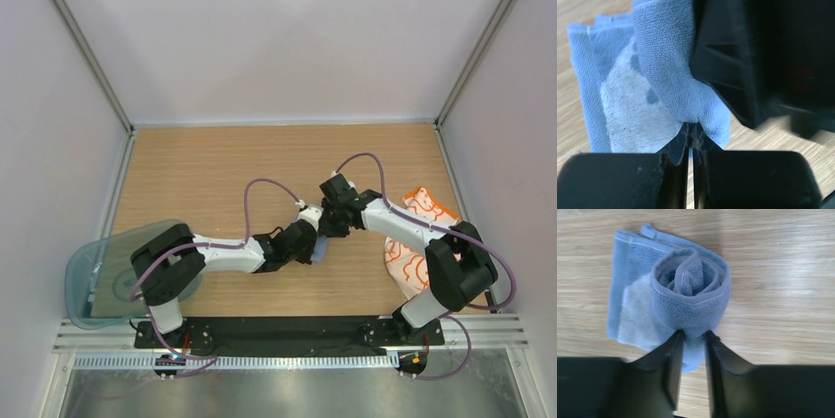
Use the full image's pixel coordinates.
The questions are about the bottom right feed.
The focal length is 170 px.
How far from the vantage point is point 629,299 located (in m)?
0.19

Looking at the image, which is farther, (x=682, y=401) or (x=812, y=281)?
(x=682, y=401)

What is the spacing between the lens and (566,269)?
206 millimetres

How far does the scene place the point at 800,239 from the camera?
136 mm

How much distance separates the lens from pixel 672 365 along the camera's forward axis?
8.6 centimetres

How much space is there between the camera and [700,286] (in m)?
0.14

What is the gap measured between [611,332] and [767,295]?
189mm

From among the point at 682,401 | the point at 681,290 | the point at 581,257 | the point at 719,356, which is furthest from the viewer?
the point at 682,401

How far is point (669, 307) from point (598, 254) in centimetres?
12.1

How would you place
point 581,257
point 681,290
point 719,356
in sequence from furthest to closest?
point 581,257 > point 681,290 > point 719,356

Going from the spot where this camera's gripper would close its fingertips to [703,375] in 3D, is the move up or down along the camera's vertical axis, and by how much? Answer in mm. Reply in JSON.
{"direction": "down", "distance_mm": 70}

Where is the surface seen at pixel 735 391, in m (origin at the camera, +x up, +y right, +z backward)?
(-0.024, 0.012, -0.052)

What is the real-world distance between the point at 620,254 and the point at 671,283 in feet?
0.23

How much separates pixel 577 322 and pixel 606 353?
6.2 cm

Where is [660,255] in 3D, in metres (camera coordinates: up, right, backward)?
(0.055, -0.035, -0.161)

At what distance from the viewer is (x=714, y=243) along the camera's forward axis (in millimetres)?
153

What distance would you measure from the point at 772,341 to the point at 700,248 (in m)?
0.12

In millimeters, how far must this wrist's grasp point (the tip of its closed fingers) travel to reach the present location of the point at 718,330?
55

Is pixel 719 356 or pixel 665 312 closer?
pixel 719 356

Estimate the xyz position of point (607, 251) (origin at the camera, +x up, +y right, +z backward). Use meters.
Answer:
(0.067, -0.097, -0.182)

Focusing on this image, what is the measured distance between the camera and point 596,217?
0.548ft

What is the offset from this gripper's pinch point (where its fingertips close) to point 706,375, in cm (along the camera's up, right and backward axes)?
(-6.9, 1.6, -8.8)

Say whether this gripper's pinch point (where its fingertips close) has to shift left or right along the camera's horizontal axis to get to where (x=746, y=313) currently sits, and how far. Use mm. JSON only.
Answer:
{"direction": "right", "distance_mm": 55}

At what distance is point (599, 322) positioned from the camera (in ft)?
0.78

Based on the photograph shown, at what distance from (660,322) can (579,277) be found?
0.14 m

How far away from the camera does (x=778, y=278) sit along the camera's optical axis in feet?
0.51
